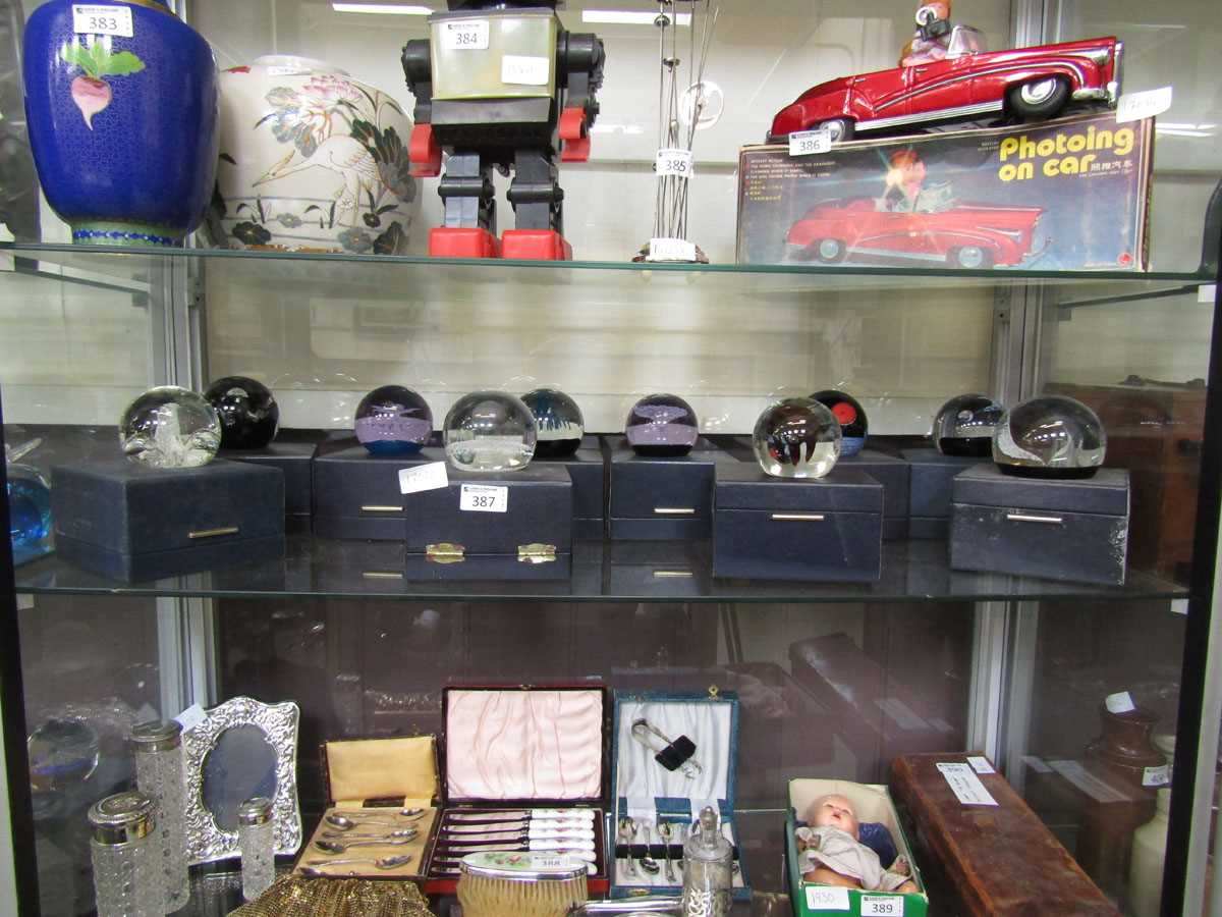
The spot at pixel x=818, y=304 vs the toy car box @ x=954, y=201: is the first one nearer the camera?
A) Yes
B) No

B)

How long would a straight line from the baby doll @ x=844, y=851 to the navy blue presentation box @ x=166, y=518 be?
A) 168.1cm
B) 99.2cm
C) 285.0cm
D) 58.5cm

D)

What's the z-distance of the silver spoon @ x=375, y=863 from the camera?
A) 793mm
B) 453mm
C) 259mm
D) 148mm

A)

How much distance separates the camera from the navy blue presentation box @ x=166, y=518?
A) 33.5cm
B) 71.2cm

B)

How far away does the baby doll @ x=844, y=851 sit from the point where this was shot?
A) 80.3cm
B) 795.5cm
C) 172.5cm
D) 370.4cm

A)

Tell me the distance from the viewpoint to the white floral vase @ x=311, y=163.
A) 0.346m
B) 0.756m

B)

